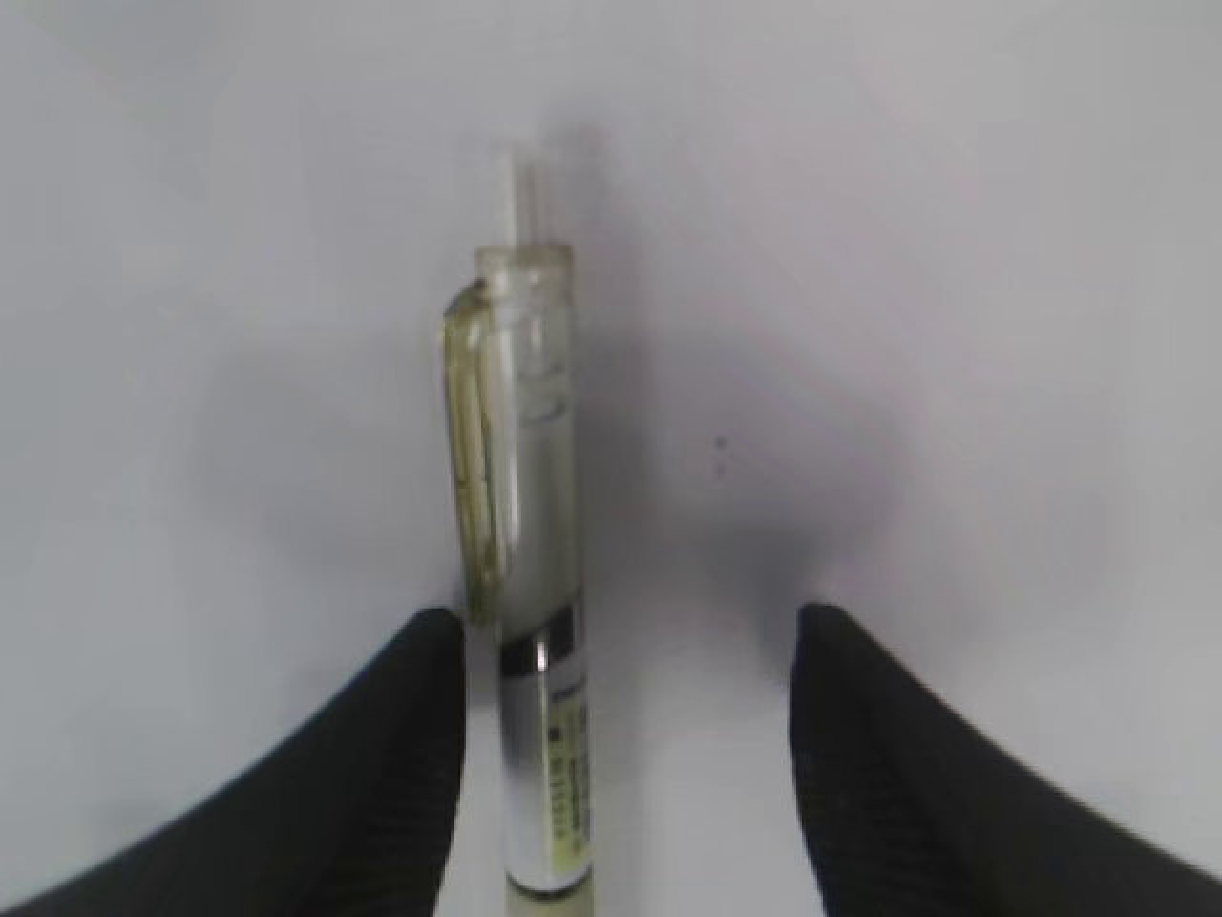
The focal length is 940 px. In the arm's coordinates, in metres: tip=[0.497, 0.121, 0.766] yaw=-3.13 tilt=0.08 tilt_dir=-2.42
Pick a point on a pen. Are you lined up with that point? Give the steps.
Pen: at (520, 575)
Going straight down, the gripper lands at: (627, 654)
Gap right in the picture ~ -0.014 m
Gap up in the picture ~ 0.016 m
Picture right, in the arm's axes = (cos(yaw), sin(yaw)) = (cos(-3.13), sin(-3.13)) = (-1.000, -0.012)
Picture up, in the arm's axes = (-sin(yaw), cos(yaw)) = (0.012, -1.000)
Move = gap right * picture right + gap up * picture up = -0.014 * (-1.000, -0.012) + 0.016 * (0.012, -1.000) = (0.014, -0.016) m
Target = tip + move = (0.497, 0.121) + (0.014, -0.016) = (0.511, 0.105) m
Length of the move = sqrt(0.014**2 + (-0.016)**2) = 0.021 m
Lined up (within 0.02 m)? 0.021 >= 0.02, so no
